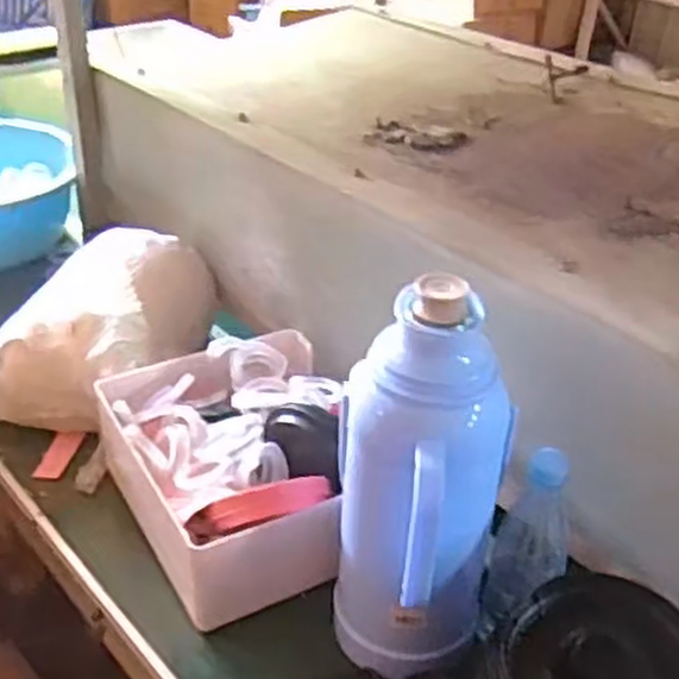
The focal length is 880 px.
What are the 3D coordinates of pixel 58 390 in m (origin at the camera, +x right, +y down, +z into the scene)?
(-0.324, 0.059, 1.012)

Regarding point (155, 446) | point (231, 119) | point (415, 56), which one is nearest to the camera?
point (155, 446)

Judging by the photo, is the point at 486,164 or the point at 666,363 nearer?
the point at 666,363

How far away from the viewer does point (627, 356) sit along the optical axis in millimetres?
736

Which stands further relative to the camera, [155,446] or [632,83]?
[632,83]

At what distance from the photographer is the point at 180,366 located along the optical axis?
100.3 centimetres

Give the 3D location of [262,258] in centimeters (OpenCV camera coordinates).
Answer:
(-9.9, -10.3, 113.1)

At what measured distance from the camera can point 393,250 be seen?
911 millimetres

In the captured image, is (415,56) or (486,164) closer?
(486,164)

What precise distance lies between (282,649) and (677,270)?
1.705ft

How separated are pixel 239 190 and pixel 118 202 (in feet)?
1.17

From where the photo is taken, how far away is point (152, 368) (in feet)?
3.28

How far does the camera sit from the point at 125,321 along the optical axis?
105.2cm

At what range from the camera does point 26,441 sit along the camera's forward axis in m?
1.05

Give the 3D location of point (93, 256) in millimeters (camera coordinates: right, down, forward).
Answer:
(-324, -109, 1164)

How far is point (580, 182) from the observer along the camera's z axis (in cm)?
95.4

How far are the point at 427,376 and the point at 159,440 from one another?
375 millimetres

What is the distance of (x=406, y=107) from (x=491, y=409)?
0.60 metres

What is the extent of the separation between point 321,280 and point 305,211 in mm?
86

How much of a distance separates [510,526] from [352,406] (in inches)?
7.76

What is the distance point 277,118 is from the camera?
3.675ft

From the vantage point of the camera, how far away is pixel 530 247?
2.761 feet

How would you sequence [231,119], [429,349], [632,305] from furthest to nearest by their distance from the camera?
[231,119]
[632,305]
[429,349]
